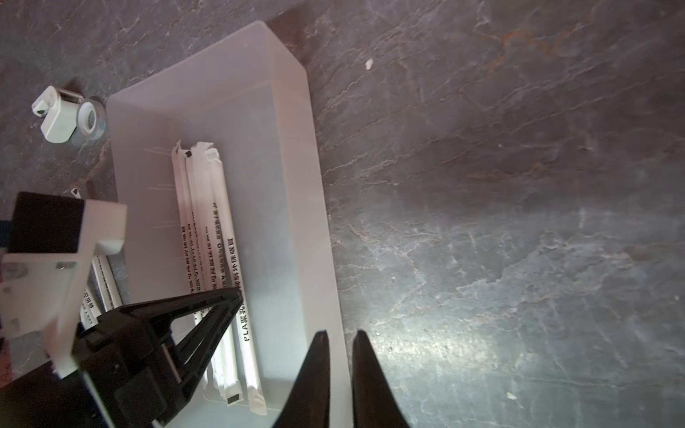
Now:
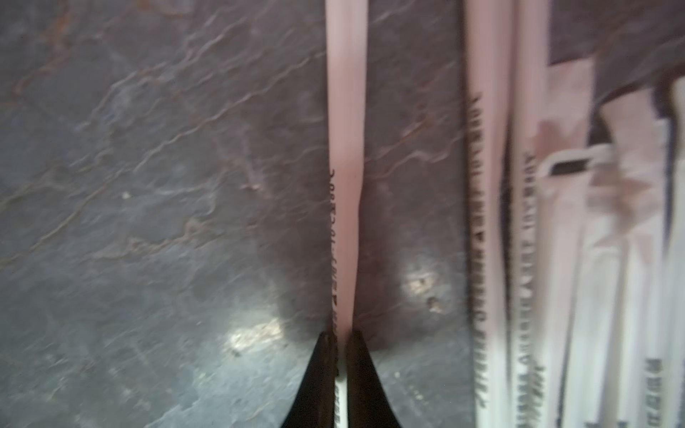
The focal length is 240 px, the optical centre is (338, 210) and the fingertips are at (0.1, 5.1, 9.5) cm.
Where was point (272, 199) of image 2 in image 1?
[599, 157]
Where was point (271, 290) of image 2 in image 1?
[581, 214]
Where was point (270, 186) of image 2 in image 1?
[600, 149]
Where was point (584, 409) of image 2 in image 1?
out of view
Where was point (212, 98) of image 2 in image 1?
[574, 98]
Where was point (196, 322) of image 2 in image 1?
[519, 225]
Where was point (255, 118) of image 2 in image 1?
[601, 110]
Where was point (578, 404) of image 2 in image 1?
out of view
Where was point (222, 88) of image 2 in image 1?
[583, 93]
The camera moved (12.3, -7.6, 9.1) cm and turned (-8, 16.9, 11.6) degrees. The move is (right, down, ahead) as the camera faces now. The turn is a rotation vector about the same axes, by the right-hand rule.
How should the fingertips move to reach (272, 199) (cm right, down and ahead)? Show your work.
Match in image 1: (599, 157)
Lens distortion: small
Without the rotation = (599, 157) rotated by (8, -16.9, -11.6) degrees = (473, 99)
Parallax in x = 473 - 272 = 201 px
Pixels from centre = 473 - 338 = 135 px
Depth = (focal length × move right - pixels from centre × move ahead) / parallax = (240 × 12.3 - 135 × 9.1) / 201 = (2952 - 1228.5) / 201 = 1723.5 / 201 = 8.6 cm
Right of the camera = (x - centre x) × depth / focal length = (272 - 338) × 8.6 / 240 = -2.4 cm
Down from the camera = (y - centre y) × depth / focal length = (199 - 210) × 8.6 / 240 = -0.4 cm
From the fingertips = (right, down, depth) - fingertips = (-2.4, -0.4, 8.6) - (0.1, 5.1, 9.5) = (-2.5, -5.5, -0.9) cm
Between the fingers? no
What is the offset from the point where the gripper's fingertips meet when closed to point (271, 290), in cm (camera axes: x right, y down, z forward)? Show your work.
Match in image 1: (581, 214)
Lens distortion: small
Without the rotation = (581, 214) rotated by (8, -16.9, -11.6) degrees = (465, 149)
Parallax in x = 465 - 271 = 194 px
Pixels from centre = 465 - 338 = 127 px
Depth = (focal length × move right - pixels from centre × move ahead) / parallax = (240 × 12.3 - 127 × 9.1) / 194 = (2952 - 1155.7) / 194 = 1796.3 / 194 = 9.3 cm
Right of the camera ≈ -2.5 cm
Down from the camera ≈ 2.9 cm
From the fingertips = (right, down, depth) - fingertips = (-2.5, 2.9, 9.3) - (0.1, 5.1, 9.5) = (-2.6, -2.2, -0.2) cm
Between the fingers? no
